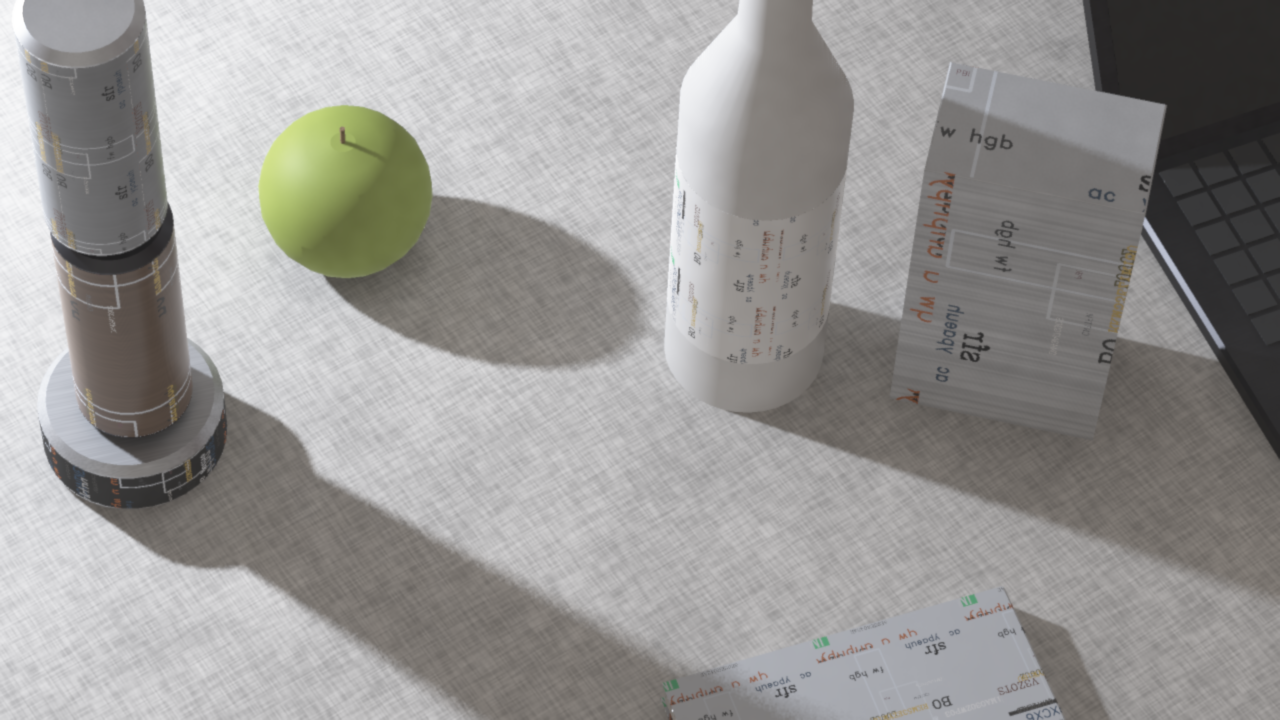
[INFO] range the can at pixel (127,334) to the box at pixel (1024,249): 0.40m.
[INFO] the box at pixel (1024,249) observed depth: 1.67m.
[INFO] point (286,172) depth value: 1.77m.
[INFO] d(point (286,172), point (1076,215)): 0.38m.
[INFO] the can at pixel (127,334) camera distance: 1.65m.
